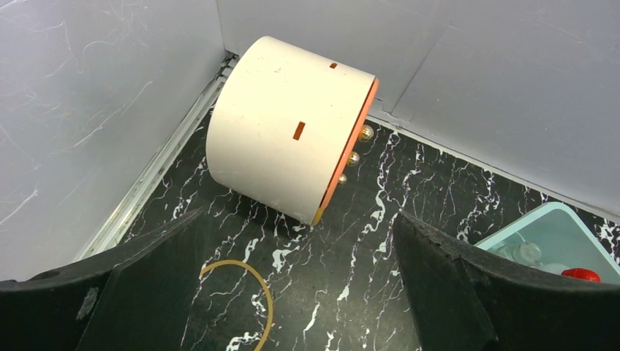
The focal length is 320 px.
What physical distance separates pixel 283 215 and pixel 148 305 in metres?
0.487

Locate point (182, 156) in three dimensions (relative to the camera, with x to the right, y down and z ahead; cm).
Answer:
(-23.3, -4.3, 60.3)

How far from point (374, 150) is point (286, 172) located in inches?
12.53

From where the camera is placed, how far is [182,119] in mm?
663

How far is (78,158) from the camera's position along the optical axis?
0.446m

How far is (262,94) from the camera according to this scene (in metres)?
0.382

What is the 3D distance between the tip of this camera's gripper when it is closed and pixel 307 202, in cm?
25.8

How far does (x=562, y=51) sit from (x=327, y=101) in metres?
0.369

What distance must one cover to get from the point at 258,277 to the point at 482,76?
1.667 feet

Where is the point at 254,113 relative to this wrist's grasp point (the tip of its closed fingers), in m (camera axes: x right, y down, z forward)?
(-0.057, -0.096, 0.230)

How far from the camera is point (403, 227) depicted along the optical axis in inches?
5.34

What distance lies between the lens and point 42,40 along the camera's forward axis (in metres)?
0.331

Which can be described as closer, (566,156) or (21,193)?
(21,193)

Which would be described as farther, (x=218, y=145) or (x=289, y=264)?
(x=289, y=264)

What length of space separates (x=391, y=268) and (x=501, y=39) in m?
0.406

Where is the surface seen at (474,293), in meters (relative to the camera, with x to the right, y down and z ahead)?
(0.043, 0.029, 0.079)

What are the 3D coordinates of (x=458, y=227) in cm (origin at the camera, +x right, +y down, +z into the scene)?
(29.7, 9.5, 60.7)

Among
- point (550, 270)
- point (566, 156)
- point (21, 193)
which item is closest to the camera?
point (21, 193)

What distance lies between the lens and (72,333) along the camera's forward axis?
0.063 meters

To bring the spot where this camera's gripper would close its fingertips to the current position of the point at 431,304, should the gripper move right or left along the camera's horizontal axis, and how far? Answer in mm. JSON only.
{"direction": "right", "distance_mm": 45}

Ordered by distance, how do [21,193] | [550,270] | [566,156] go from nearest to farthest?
[21,193] < [550,270] < [566,156]

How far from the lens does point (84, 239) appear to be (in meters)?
0.528

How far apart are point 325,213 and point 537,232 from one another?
0.369 m

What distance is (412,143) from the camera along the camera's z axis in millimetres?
674

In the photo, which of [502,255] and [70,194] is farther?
[502,255]

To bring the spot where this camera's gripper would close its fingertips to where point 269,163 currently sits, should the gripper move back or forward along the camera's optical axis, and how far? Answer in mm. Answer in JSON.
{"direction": "forward", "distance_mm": 242}

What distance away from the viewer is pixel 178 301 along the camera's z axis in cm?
11.4
